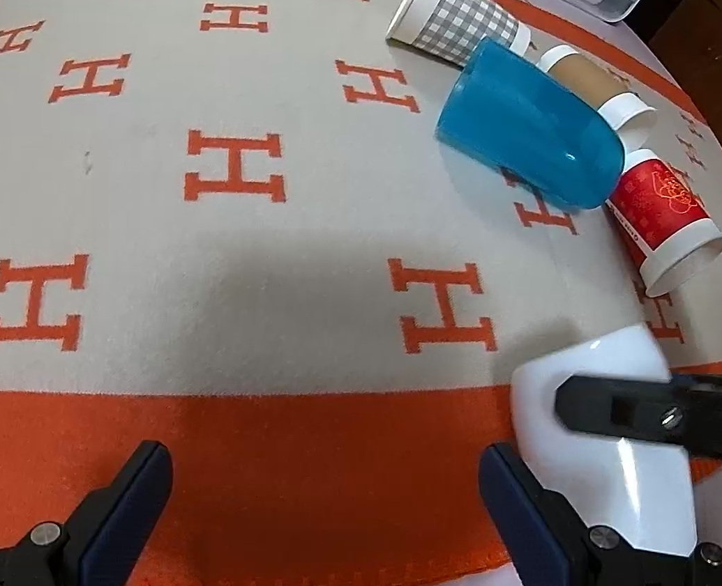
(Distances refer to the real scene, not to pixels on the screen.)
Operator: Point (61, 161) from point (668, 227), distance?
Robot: 32.6 cm
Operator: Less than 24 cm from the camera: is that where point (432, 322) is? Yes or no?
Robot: yes
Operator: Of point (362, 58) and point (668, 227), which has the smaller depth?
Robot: point (668, 227)
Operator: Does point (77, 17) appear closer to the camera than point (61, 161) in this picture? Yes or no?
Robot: no
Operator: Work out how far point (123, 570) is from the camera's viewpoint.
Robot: 6.6 cm
